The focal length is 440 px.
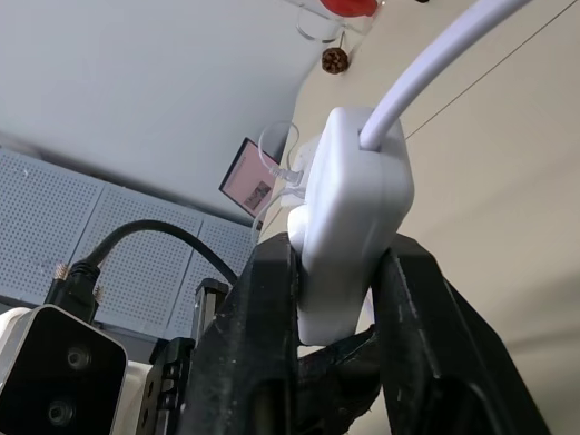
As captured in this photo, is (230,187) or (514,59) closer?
(514,59)

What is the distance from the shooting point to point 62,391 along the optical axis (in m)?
0.138

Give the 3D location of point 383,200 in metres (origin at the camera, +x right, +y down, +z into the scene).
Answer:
(0.015, -0.003, 0.070)

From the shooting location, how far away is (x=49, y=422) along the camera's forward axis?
0.427ft

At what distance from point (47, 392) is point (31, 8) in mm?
909

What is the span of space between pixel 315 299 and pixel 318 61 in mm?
746

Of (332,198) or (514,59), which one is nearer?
(332,198)

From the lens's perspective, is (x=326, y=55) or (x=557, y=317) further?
(x=326, y=55)

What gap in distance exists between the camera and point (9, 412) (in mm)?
121

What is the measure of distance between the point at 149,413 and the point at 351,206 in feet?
0.403

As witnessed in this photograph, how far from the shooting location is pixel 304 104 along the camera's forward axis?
30.18 inches

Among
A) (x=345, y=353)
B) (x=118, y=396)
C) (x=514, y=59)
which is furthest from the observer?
(x=514, y=59)

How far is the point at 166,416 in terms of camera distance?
0.146 metres

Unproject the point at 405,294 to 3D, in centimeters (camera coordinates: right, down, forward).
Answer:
(1.8, 1.2, 7.0)

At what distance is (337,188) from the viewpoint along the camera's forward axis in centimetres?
7.0

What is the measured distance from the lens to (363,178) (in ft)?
0.230

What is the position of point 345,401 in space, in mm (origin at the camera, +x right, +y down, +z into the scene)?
(12, 41, 98)

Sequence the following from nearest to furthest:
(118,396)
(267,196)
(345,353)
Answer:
1. (345,353)
2. (118,396)
3. (267,196)

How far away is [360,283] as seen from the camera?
0.281 ft

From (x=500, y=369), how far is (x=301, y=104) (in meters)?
0.775

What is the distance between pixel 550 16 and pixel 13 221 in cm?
137.8

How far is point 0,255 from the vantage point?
1216 mm
